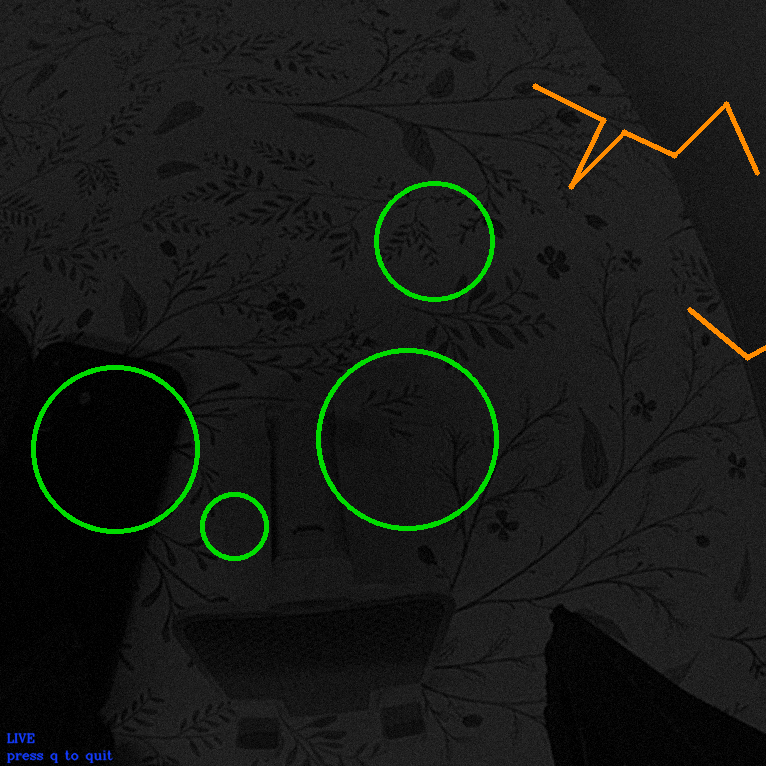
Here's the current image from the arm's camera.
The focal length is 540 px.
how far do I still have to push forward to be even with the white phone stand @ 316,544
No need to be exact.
47 mm
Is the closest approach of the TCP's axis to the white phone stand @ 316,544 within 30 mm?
Yes
